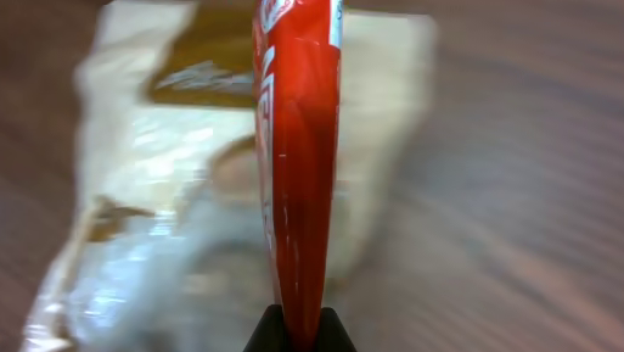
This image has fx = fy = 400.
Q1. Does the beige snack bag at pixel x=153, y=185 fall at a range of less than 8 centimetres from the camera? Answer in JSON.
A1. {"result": false}

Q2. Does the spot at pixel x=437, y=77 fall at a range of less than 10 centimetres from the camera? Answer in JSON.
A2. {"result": false}

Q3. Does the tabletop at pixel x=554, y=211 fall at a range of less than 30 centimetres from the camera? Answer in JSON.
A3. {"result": true}

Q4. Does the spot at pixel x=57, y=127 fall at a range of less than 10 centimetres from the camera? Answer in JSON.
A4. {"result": false}

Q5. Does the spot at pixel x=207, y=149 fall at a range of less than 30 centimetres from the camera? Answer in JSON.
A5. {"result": true}

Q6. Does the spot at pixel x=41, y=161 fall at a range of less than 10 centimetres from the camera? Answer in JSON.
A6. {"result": false}

